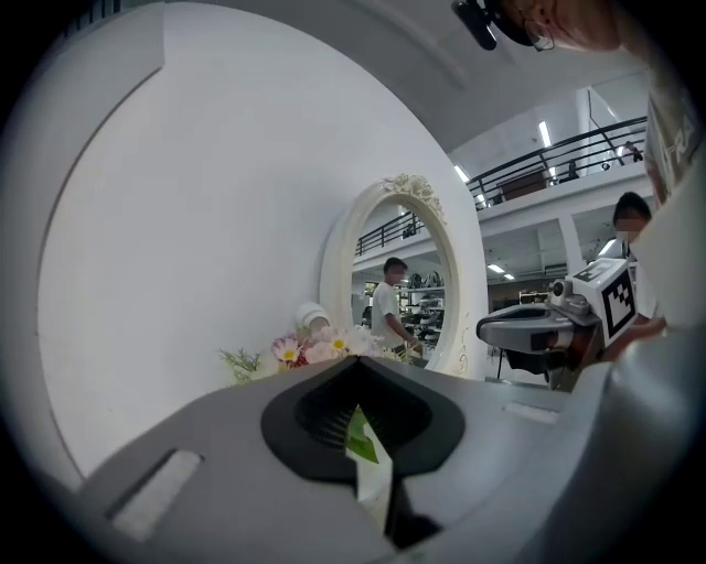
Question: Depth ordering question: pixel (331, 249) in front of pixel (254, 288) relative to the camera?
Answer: Nope

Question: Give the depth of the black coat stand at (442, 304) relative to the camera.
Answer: Not visible

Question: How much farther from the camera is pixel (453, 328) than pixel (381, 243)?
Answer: 4.0 inches

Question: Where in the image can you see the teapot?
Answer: Can't see any teapot

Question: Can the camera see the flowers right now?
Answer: Yep

